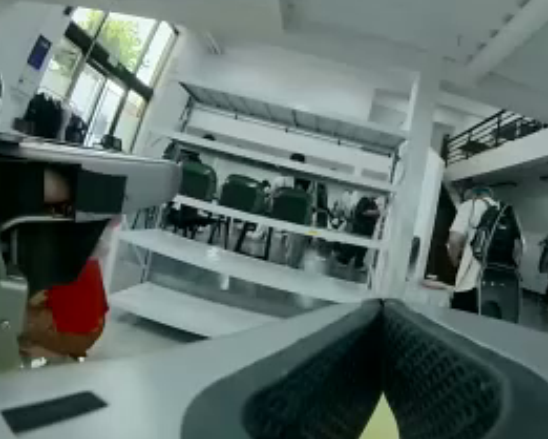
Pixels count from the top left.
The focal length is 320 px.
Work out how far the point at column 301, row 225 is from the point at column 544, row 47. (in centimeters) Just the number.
252
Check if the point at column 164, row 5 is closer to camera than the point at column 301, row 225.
No
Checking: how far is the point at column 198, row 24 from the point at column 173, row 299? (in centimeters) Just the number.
258
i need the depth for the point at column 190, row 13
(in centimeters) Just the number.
294
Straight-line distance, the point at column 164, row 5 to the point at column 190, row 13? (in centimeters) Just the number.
34
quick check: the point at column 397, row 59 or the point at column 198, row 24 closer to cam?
point at column 397, row 59
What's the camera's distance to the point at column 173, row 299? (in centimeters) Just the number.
279
